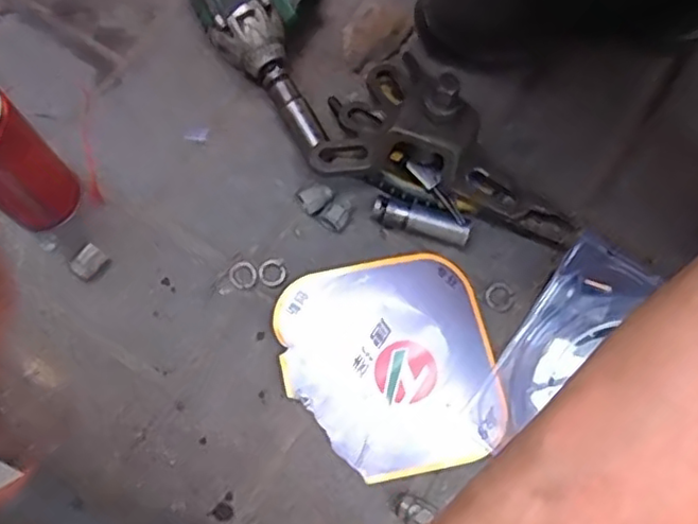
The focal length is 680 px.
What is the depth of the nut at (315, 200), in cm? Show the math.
Edge pixels: (303, 210), (329, 187)
Actual size ≈ 2.8 cm
Apparent size = √((329 - 303)² + (210 - 187)²) = 35 px
Depth = focal length · actual size / apparent size = 680 · 2.8 / 35 = 54.4 cm
